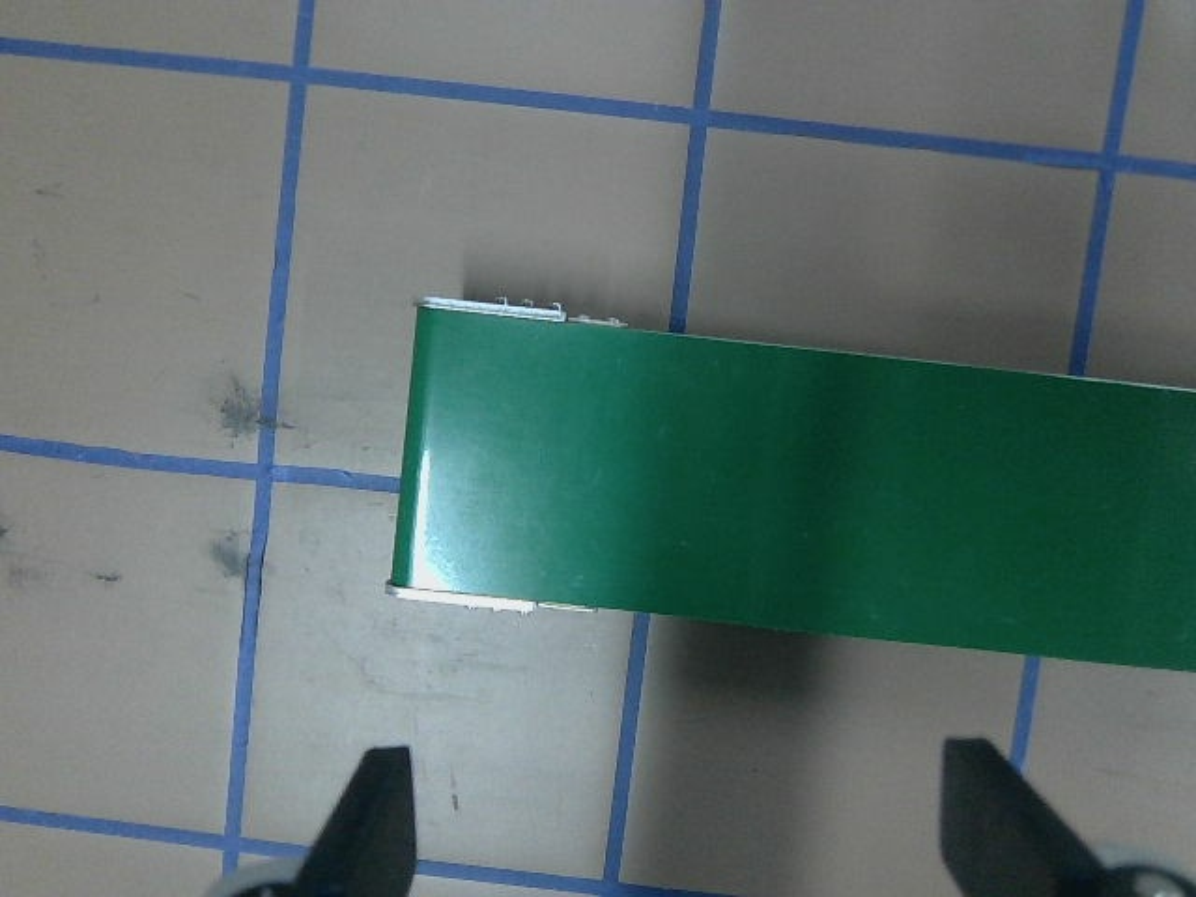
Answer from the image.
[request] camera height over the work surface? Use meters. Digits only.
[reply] 0.53
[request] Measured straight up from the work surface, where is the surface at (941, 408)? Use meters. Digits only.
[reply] 0.07
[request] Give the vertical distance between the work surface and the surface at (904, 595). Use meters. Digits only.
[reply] 0.08
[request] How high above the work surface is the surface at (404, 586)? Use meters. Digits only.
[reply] 0.07
